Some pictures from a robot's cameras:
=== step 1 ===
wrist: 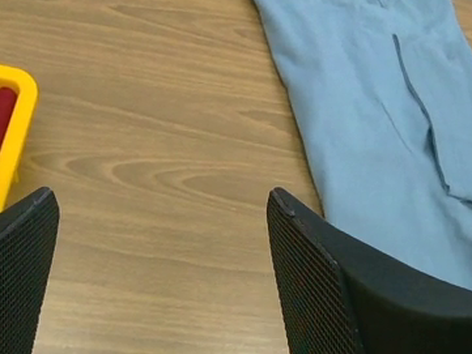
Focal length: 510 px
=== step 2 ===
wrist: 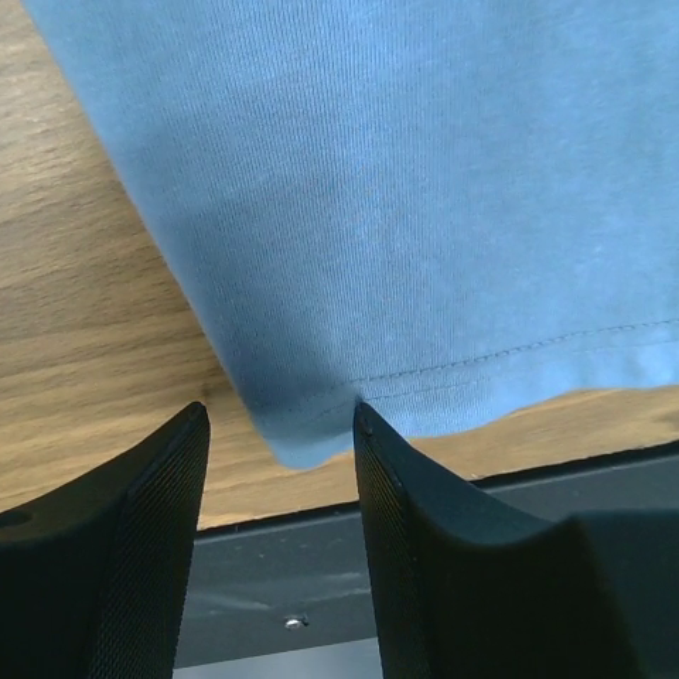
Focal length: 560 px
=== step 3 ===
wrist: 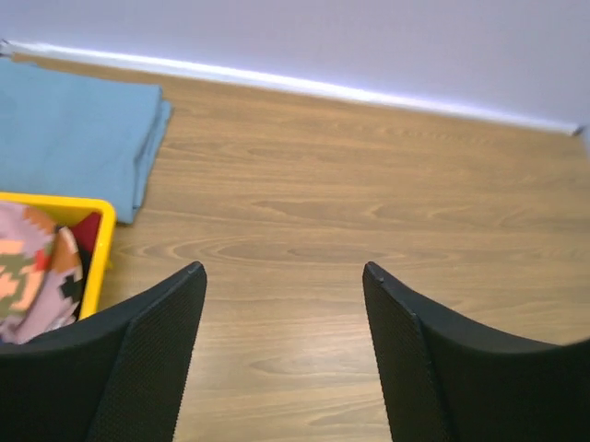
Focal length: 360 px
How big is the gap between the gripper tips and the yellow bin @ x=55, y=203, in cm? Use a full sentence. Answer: The yellow bin @ x=55, y=203 lies roughly 35.7 cm from the fingertips.
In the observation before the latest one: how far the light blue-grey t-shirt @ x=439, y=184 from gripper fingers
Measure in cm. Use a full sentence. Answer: Measured at the fingertips, my distance to the light blue-grey t-shirt @ x=439, y=184 is 7.3 cm.
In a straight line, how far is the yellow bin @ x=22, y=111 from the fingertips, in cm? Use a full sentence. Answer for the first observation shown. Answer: The gap from the gripper tips to the yellow bin @ x=22, y=111 is around 21.9 cm.
